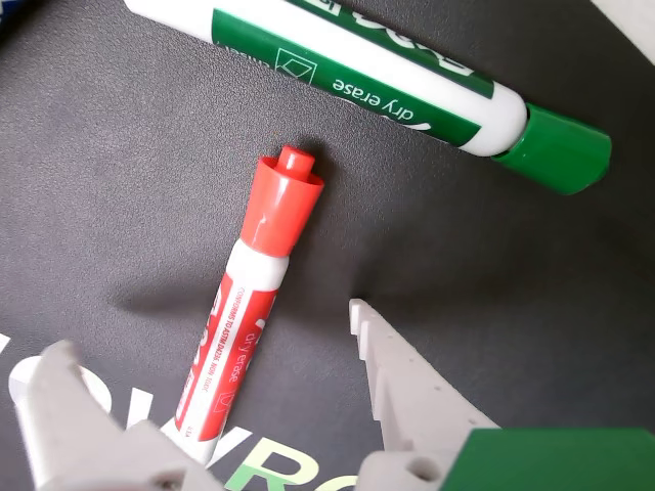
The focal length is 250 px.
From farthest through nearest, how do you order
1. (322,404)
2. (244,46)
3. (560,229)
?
(322,404) > (560,229) > (244,46)

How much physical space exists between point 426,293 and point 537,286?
4.2 centimetres

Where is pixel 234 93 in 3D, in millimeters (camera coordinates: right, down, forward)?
(-24, -43, 71)

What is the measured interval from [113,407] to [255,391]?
0.065m

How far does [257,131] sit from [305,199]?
0.086 ft

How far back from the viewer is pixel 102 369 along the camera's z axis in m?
0.103

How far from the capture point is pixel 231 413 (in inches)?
4.55

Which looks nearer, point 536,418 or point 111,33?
point 111,33

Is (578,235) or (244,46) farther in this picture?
(578,235)

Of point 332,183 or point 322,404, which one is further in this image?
point 322,404

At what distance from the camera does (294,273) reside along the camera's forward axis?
91 mm

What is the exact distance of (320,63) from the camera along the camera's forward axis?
0.062 m

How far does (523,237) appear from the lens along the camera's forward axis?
0.286 feet

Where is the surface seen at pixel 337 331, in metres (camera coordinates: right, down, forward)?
(0.007, 0.034, 0.100)

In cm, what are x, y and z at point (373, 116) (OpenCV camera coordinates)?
(1.5, -3.8, 7.4)

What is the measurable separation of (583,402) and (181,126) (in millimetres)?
206

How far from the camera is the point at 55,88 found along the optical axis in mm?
68

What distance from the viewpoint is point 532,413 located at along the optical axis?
12.0cm

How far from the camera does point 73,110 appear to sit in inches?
2.78

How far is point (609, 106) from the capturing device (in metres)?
0.072

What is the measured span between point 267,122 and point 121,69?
0.041 metres

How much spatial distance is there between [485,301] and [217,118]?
112mm

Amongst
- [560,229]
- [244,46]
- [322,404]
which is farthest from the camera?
[322,404]
